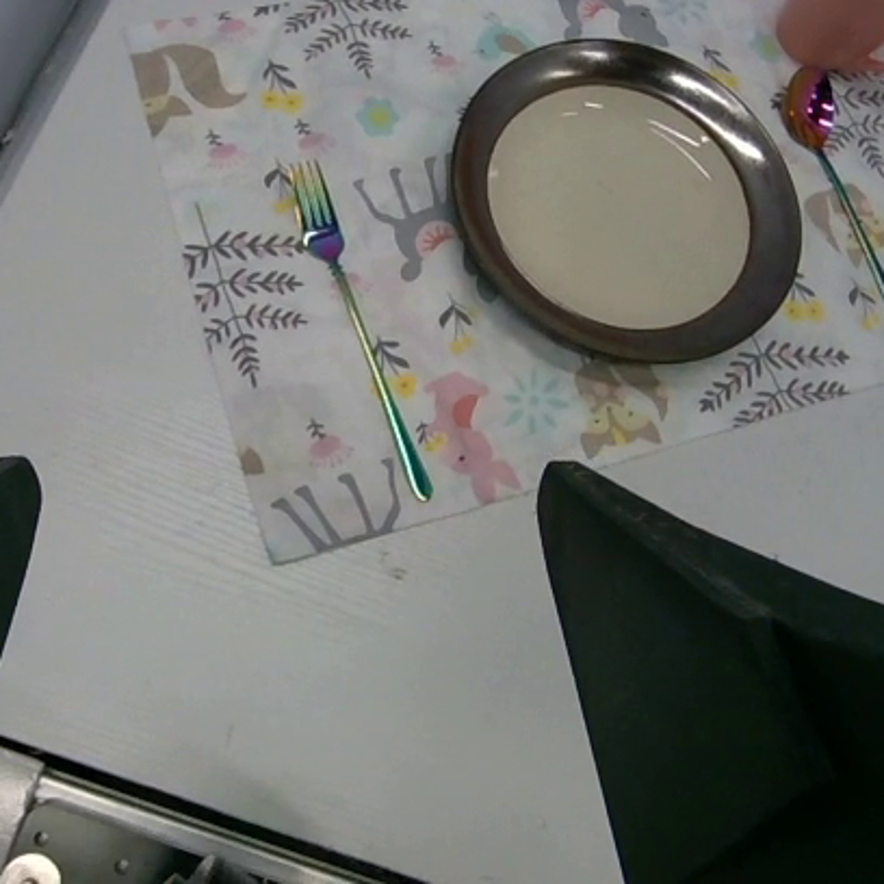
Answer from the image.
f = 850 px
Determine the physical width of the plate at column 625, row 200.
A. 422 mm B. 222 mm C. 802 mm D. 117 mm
B.
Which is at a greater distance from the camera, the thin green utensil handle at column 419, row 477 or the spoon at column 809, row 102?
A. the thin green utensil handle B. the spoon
B.
